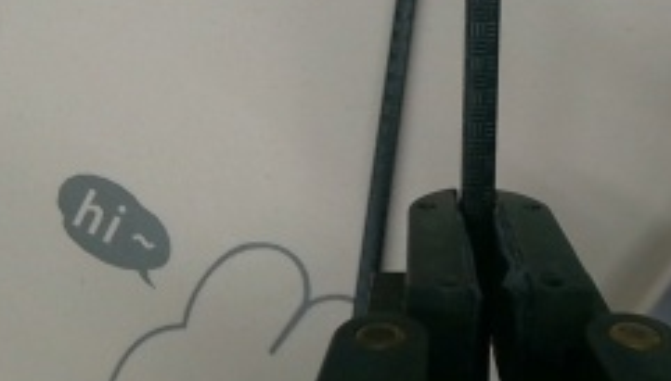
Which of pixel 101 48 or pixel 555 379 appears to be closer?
pixel 555 379

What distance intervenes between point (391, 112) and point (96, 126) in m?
0.07

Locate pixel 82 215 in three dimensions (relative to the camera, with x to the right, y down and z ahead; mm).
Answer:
(-62, 6, 161)

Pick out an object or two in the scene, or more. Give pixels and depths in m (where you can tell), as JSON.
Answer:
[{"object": "chopstick", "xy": [480, 40]}, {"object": "beige tray", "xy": [179, 40], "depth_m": 0.156}]

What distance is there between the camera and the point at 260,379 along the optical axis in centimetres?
15.3

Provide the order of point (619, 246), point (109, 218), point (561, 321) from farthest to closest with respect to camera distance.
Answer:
point (109, 218)
point (619, 246)
point (561, 321)

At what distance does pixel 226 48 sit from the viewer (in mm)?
154

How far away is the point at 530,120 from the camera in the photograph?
5.55 inches

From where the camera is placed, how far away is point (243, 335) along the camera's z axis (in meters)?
0.15

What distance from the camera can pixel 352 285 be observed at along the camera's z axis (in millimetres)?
149

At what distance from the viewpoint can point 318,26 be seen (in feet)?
0.49

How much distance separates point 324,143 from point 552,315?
3.44 inches

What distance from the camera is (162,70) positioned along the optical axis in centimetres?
15.7

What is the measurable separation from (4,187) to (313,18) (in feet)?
0.29

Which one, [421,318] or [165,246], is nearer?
[421,318]

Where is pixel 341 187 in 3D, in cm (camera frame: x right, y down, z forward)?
(0.2, -0.1, 14.9)

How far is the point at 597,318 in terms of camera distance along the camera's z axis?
0.07 meters

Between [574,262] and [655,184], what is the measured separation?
0.238 ft
